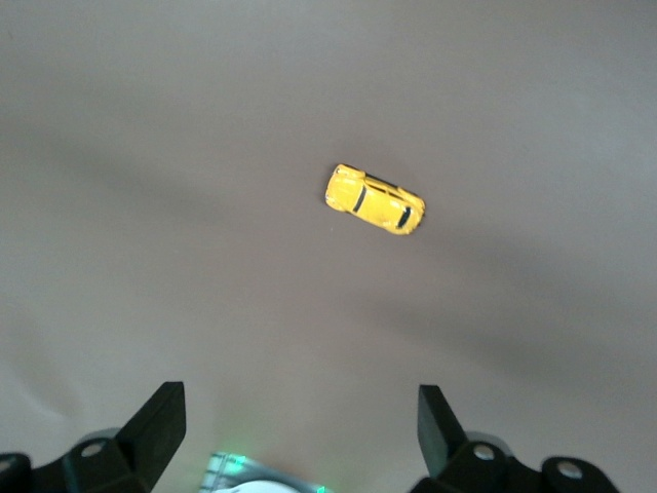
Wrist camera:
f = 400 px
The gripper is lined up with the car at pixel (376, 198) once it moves six centimetres to the right and eight centimetres up.
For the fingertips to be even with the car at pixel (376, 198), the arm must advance twenty-five centimetres.
